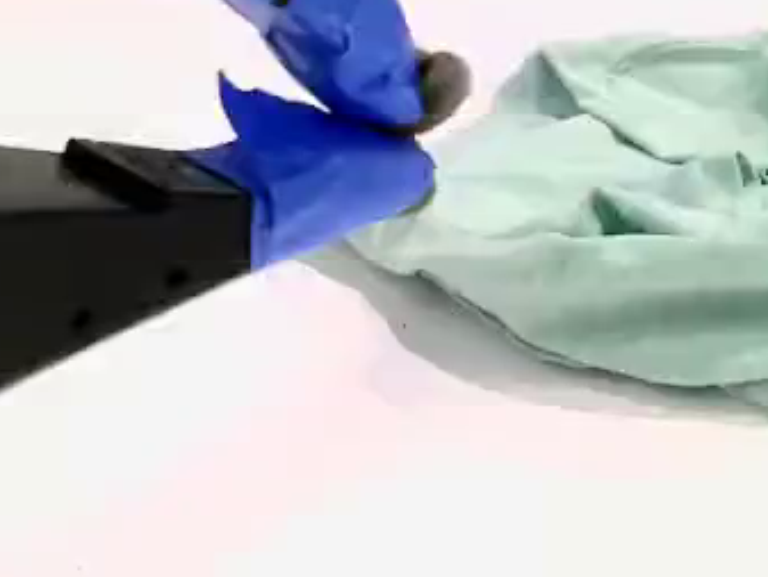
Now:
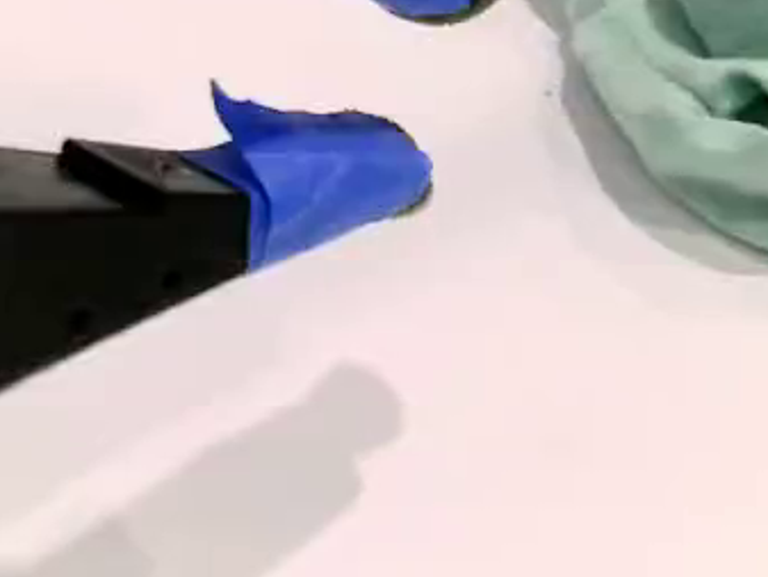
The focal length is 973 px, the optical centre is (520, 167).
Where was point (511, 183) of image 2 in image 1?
[382, 377]
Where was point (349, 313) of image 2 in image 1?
[229, 531]
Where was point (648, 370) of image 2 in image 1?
[545, 518]
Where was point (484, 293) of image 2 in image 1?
[369, 482]
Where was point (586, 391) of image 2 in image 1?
[487, 551]
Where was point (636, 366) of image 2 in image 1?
[533, 516]
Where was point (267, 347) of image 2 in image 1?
out of view
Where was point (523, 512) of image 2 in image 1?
out of view
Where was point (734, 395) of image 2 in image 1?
[632, 523]
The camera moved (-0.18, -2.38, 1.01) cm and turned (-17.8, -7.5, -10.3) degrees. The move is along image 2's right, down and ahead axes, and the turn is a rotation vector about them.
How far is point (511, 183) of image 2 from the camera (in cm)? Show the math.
Same point in image 1: (382, 377)
Lens distortion: too large to triangulate
Depth ~ 20.4 cm
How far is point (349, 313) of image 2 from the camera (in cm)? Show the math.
Same point in image 1: (229, 531)
Lens distortion: too large to triangulate
Depth ~ 17.5 cm
